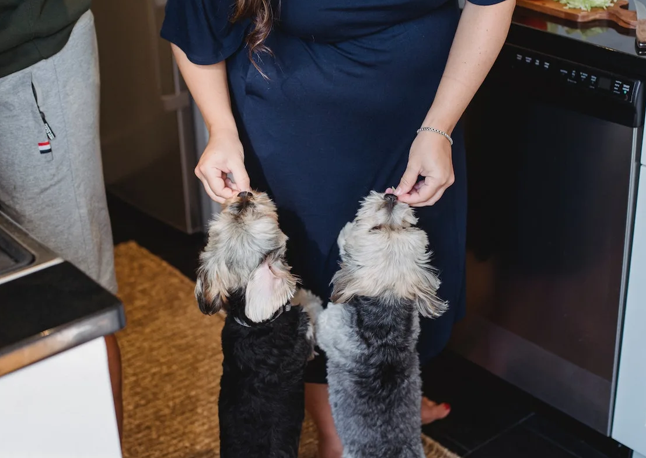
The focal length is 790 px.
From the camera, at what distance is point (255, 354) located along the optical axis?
4.81 feet

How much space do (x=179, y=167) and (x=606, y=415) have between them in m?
1.70

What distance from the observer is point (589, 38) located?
5.50 feet

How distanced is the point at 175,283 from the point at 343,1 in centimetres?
167

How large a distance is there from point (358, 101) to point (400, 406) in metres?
0.57

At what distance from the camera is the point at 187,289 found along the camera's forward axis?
271cm

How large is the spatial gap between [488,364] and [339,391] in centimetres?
81

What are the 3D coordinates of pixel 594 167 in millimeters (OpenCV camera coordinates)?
(588, -132, 1710)

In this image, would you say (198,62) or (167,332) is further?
(167,332)

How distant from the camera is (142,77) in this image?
286 cm

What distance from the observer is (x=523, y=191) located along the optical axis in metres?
1.88

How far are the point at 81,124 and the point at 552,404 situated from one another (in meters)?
1.36

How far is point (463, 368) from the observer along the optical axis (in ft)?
7.57

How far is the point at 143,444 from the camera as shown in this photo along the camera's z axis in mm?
2036

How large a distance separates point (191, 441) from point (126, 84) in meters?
1.47

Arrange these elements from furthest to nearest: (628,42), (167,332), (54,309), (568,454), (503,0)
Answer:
(167,332) → (568,454) → (628,42) → (503,0) → (54,309)

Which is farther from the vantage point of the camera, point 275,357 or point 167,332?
point 167,332

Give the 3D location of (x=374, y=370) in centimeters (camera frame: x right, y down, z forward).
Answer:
(10, 26, 146)

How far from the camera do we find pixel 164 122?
287cm

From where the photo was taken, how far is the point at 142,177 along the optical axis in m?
3.11

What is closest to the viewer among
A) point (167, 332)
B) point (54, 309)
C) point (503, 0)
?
point (54, 309)

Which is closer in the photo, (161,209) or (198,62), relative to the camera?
(198,62)

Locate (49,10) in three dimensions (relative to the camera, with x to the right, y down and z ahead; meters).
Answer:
(-0.55, -0.44, 1.58)
